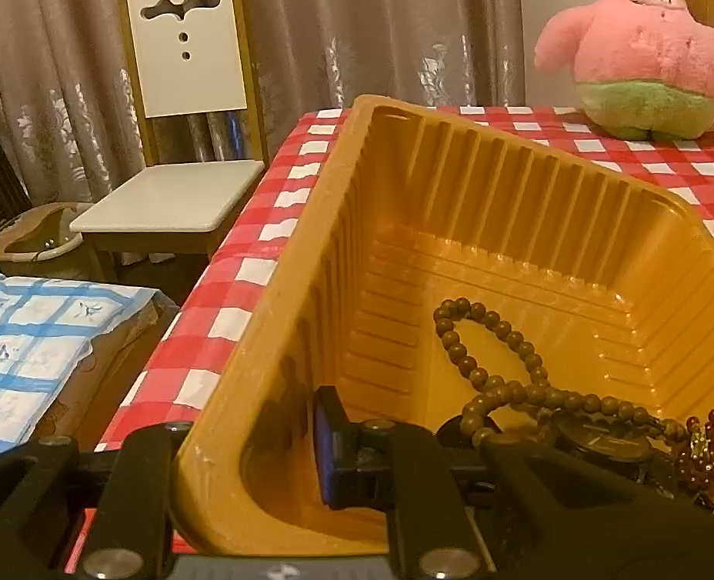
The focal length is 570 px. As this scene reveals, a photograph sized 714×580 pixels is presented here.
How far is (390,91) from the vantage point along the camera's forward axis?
4.894ft

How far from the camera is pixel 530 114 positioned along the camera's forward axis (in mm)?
607

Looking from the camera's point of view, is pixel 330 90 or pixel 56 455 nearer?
pixel 56 455

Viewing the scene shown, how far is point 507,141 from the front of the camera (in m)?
0.310

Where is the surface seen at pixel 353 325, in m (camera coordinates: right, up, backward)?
(-0.001, -0.015, -0.248)

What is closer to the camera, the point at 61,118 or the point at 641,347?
the point at 641,347

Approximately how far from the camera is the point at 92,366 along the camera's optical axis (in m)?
0.777

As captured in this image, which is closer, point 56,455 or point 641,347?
point 56,455

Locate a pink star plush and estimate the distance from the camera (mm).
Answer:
(646, 33), 453 mm

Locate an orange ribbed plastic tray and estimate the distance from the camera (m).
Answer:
(451,202), 0.327 m

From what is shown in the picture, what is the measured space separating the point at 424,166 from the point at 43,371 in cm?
66.7

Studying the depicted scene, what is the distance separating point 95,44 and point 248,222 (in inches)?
56.91

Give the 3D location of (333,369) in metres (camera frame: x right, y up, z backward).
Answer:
(-0.008, -0.028, -0.204)

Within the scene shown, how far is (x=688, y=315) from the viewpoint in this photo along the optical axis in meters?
0.261

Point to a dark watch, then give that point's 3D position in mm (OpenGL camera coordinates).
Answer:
[605, 441], at (97, -59, -202)

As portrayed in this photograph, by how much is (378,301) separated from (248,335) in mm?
137

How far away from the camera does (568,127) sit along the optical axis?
22.46 inches

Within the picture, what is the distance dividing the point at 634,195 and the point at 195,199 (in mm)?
1186

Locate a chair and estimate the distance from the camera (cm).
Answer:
(182, 118), 155.3 cm

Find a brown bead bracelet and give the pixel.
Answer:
(490,356)

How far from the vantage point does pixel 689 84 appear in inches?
18.05

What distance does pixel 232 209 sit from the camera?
4.342 feet
